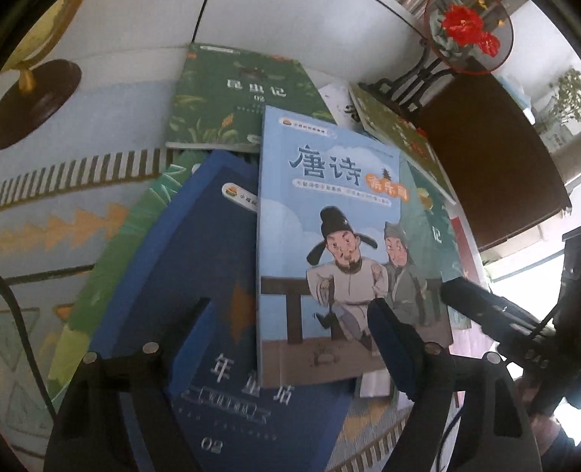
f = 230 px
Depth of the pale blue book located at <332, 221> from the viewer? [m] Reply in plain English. About 0.157 m from the camera.
